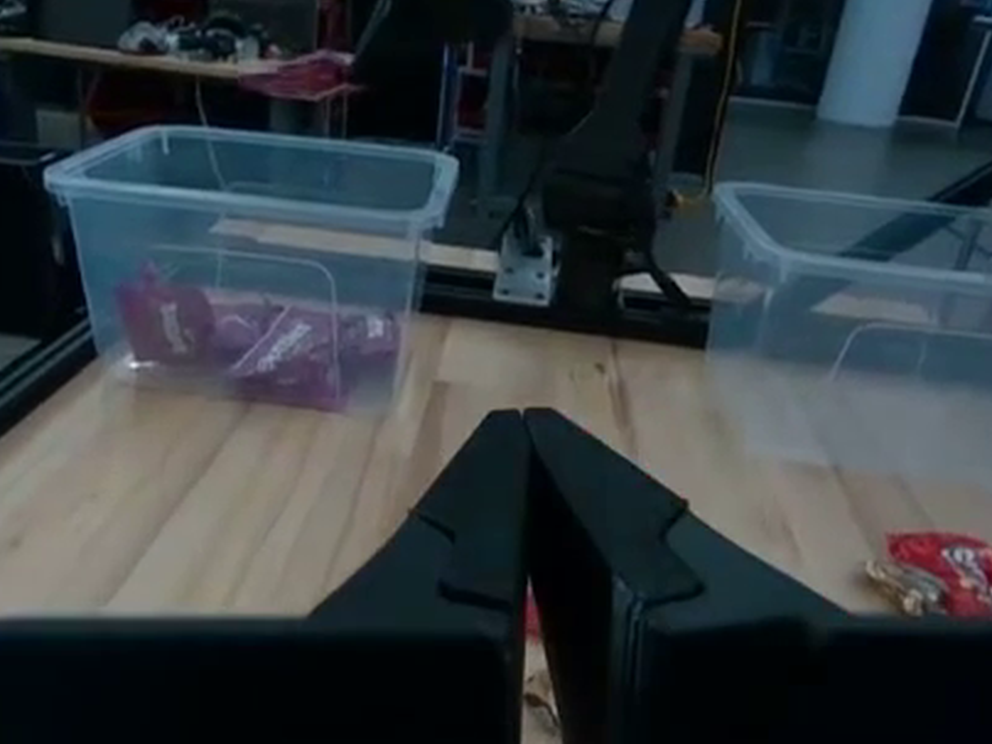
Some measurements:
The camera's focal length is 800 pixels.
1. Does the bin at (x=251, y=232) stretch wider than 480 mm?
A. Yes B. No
B
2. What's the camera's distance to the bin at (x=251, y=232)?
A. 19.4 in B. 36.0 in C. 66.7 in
A
